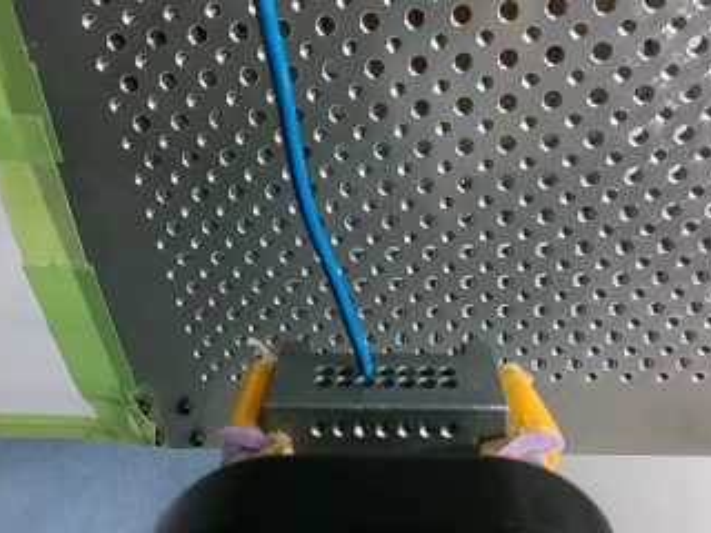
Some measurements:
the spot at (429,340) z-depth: 0.395m.
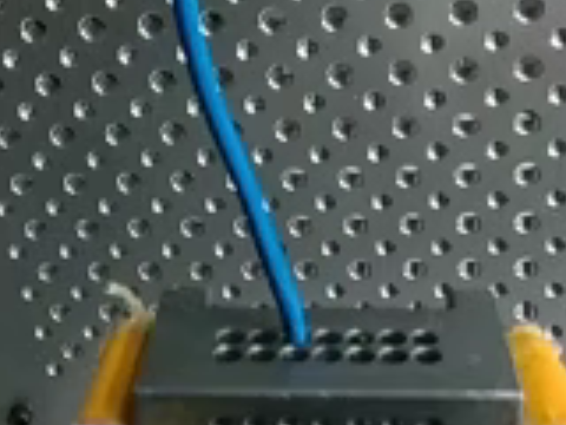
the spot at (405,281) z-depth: 0.390m.
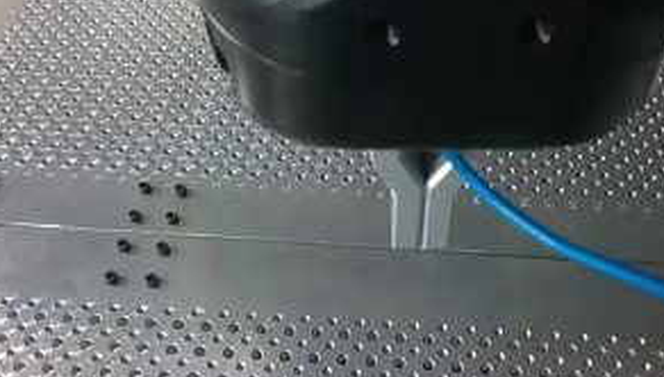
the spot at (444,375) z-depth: 0.468m.
